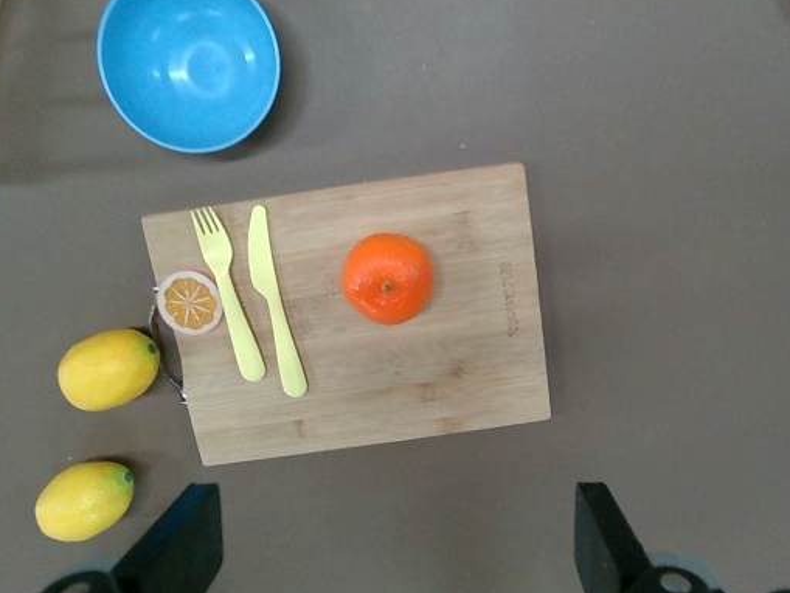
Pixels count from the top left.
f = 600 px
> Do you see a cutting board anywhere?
yes
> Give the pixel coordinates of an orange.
column 387, row 277
